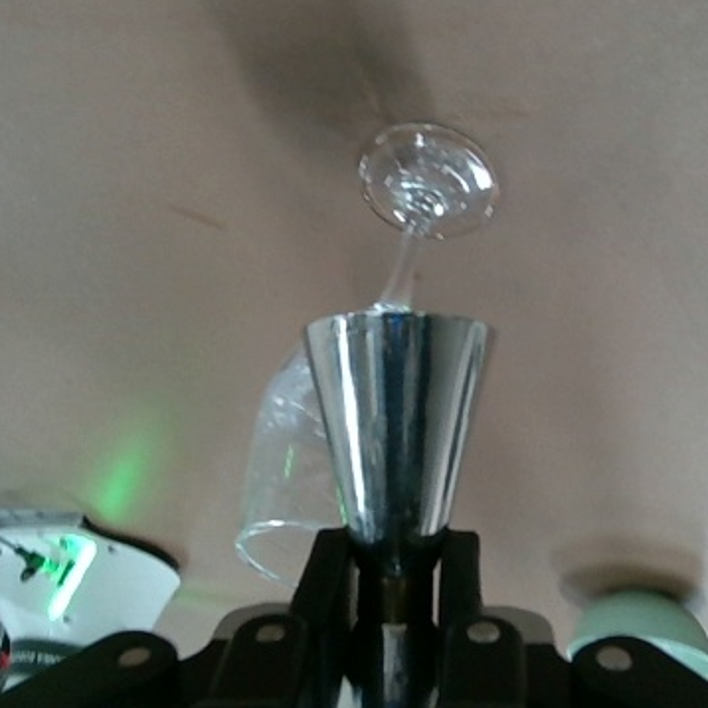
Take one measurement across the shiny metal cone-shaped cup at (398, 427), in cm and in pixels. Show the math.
Real size: about 4.8 cm
Edge pixels: (398, 313), (398, 572)
Size in pixels = 572 - 313 = 259 px
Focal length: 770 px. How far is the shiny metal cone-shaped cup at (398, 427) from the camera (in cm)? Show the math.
Distance = focal length * real size / size in pixels = 770 * 4.8 / 259 = 14.3 cm
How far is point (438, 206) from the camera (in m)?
0.384
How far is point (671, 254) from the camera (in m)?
0.388
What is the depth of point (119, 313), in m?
0.505
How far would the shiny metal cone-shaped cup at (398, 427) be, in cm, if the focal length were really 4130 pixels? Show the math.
Distance = focal length * real size / size in pixels = 4130 * 4.8 / 259 = 76.5 cm
